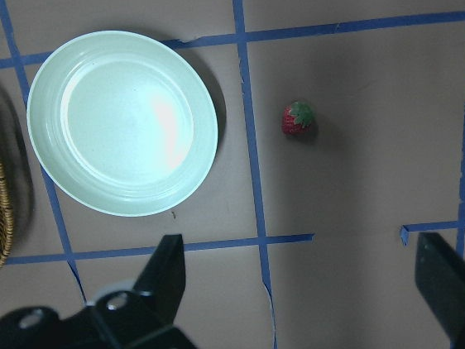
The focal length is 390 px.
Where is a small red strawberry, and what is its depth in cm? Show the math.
Pixel: (299, 116)
Opposite edges: (282, 118), (313, 118)
Size in the image = 313 - 282 = 31 px
Actual size ≈ 3.4 cm
Distance from the camera = focal length * actual size / size in the image = 390 * 3.4 / 31 = 42.8 cm
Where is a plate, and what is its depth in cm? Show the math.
Pixel: (122, 120)
Opposite edges: (28, 123), (216, 123)
Size in the image = 216 - 28 = 188 px
Actual size ≈ 19.4 cm
Distance from the camera = focal length * actual size / size in the image = 390 * 19.4 / 188 = 40.2 cm
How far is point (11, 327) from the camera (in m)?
0.09
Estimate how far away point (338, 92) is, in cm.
41.3
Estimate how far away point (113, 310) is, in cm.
9.5
